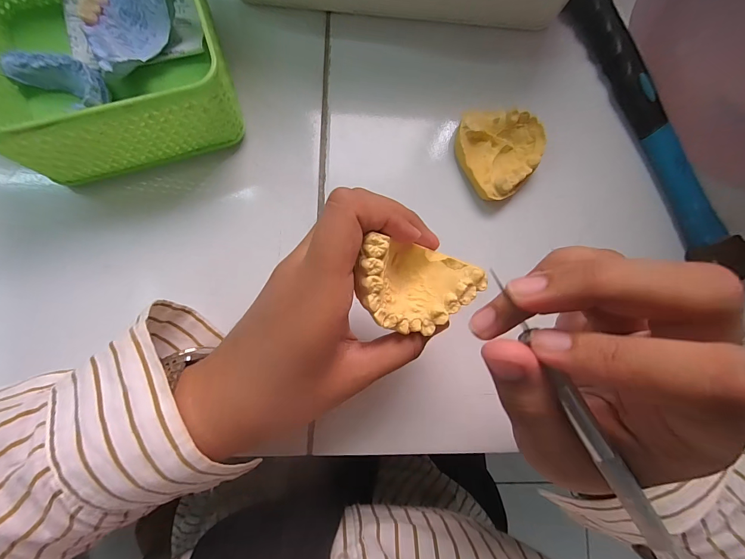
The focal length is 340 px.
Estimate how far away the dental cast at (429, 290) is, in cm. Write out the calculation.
Opposite edges: (360, 250), (487, 288)
Physical size ≈ 6.3 cm
Size in pixels = sqrt((487 - 360)^2 + (288 - 250)^2) = 133 px
Depth = focal length * physical size / size in pixels = 340 * 6.3 / 133 = 16.1 cm
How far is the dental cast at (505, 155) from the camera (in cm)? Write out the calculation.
Opposite edges: (454, 146), (545, 146)
Physical size ≈ 6.6 cm
Size in pixels = 545 - 454 = 91 px
Depth = focal length * physical size / size in pixels = 340 * 6.6 / 91 = 24.7 cm
